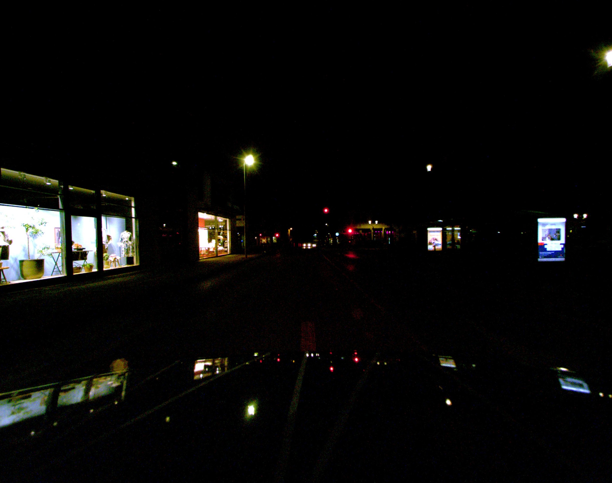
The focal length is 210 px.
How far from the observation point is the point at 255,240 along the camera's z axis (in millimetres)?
53692

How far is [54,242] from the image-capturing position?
25.2 ft

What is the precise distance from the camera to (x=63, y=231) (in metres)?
7.20

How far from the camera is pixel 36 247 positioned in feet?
23.6

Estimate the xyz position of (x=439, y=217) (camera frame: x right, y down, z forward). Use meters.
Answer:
(22.14, -4.49, 36.04)

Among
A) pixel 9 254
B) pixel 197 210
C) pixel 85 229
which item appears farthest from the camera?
pixel 197 210

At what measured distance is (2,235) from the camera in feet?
20.1

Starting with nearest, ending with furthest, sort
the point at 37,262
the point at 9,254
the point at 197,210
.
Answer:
the point at 9,254, the point at 37,262, the point at 197,210

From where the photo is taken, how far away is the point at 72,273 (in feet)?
25.2

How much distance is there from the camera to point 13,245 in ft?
21.8

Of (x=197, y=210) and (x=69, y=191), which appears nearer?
(x=69, y=191)

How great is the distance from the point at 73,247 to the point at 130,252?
6.81 ft

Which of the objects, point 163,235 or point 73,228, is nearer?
point 73,228

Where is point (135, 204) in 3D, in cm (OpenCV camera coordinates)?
(-811, -187, 1018)

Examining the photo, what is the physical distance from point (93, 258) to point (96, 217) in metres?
1.96

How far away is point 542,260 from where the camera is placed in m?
9.32

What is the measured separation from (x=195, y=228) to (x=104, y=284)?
301 inches

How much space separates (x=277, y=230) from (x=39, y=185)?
4562 cm

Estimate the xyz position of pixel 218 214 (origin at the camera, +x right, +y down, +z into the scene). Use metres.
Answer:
(-7.43, -2.44, 17.92)

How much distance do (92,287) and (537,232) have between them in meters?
17.5

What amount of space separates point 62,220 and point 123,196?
262 centimetres

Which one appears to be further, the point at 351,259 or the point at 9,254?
the point at 351,259

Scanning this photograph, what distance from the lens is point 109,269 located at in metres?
9.55
